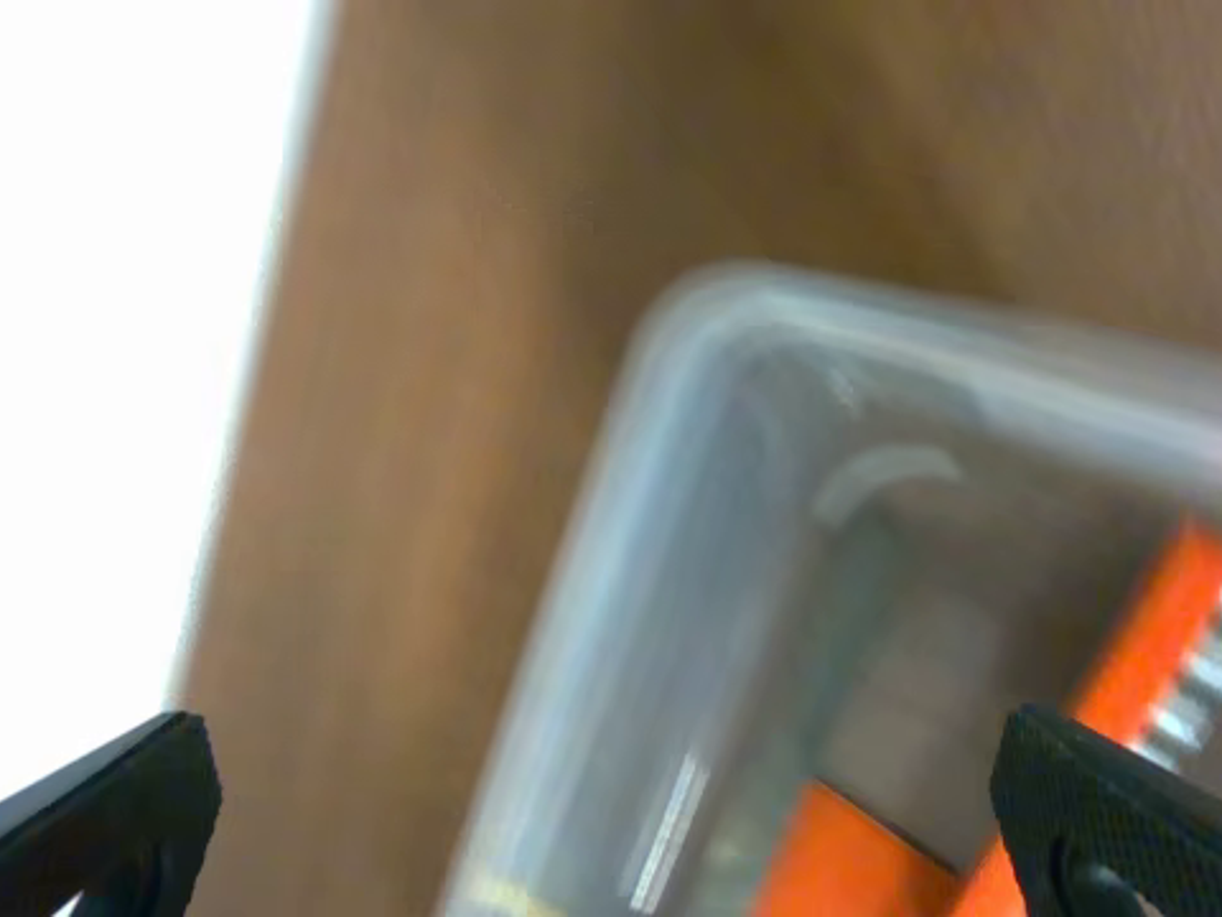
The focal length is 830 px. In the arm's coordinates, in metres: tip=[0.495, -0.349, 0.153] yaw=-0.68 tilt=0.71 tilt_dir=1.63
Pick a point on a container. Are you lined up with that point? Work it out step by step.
Container: pixel (821, 390)
Spot straight below the gripper: (887, 610)
Offset right in the image: about -0.018 m
Offset up in the image: about 0.062 m
Image right, in the arm's axes = (cos(yaw), sin(yaw)) = (cos(-0.68), sin(-0.68)) = (0.778, -0.629)
Image up, in the arm's axes = (-sin(yaw), cos(yaw)) = (0.629, 0.778)
Move = offset right * image right + offset up * image up = -0.018 * (0.778, -0.629) + 0.062 * (0.629, 0.778) = (0.025, 0.060) m
New position = tip + move = (0.495, -0.349) + (0.025, 0.060) = (0.520, -0.289) m
Distance to move = sqrt(0.025^2 + 0.060^2) = 0.065 m
Lined up (within 0.02 m)? 0.065 >= 0.02, so no
